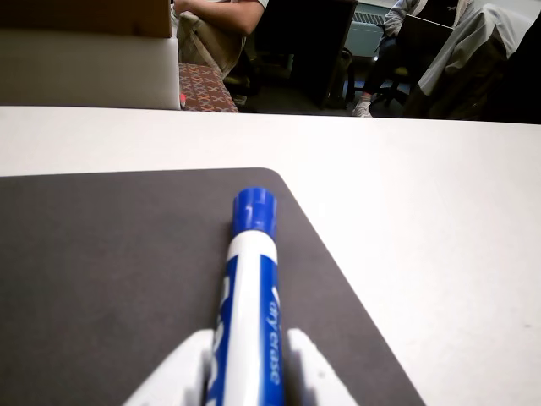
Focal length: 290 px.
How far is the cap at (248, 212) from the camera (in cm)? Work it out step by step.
Real span: about 1.6 cm
Edges: (233, 211), (276, 214)
Span in the image = sqrt((276 - 233)^2 + (214 - 211)^2) = 43 px
Depth = focal length * real span / span in the image = 290 * 1.6 / 43 = 10.8 cm
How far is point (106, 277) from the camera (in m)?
0.094
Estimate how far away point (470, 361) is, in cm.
9.6
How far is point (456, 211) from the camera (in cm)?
16.5
